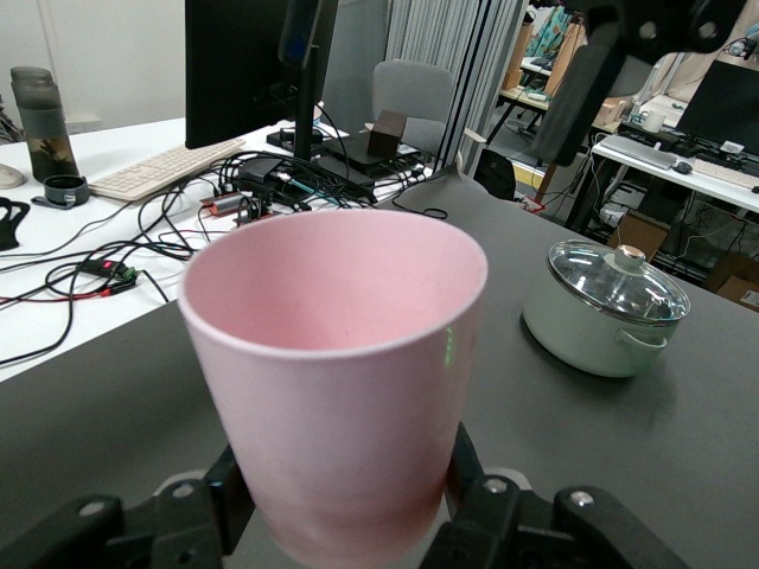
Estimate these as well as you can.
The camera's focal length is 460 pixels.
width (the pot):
21.0 centimetres
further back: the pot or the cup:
the pot
